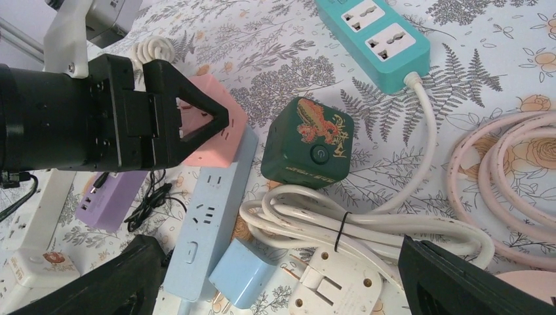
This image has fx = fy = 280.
[request] Was the camera aimed too far right to have the teal power strip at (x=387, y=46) centred?
(A) no
(B) yes
[reply] (A)
[request] Which side of the teal power strip do I put my fingers on to slide it closer to the gripper, left or right, in the camera view?
(A) right
(B) left
[reply] (A)
